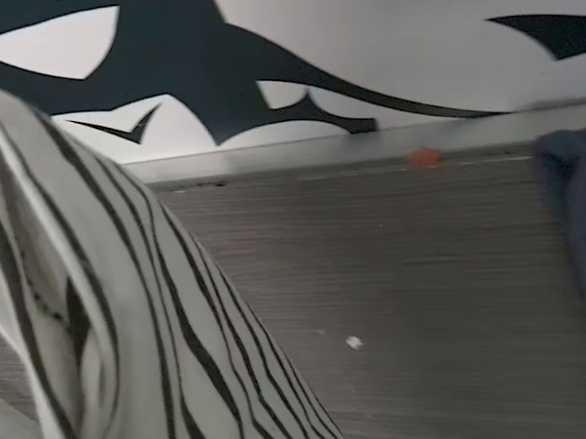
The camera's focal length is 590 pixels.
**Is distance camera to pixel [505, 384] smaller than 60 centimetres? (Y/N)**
Y

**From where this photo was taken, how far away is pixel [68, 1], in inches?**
around 12.3 inches

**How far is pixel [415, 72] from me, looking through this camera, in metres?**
around 0.395 metres

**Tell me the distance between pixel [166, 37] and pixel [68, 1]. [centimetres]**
around 6.5 centimetres

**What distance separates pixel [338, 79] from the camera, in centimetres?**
around 39.8 centimetres

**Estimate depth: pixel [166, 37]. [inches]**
around 13.8 inches

